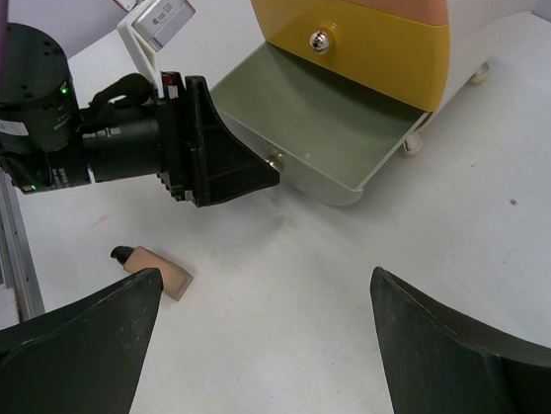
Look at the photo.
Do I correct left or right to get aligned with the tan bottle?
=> left
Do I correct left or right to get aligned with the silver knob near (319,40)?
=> right
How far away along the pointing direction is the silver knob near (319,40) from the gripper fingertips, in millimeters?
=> 267
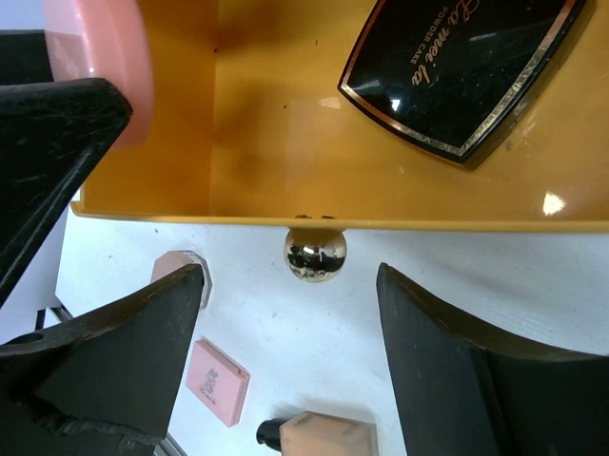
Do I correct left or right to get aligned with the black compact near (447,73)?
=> right
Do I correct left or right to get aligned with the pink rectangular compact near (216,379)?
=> left
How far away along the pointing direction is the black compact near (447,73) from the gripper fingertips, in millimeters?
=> 38
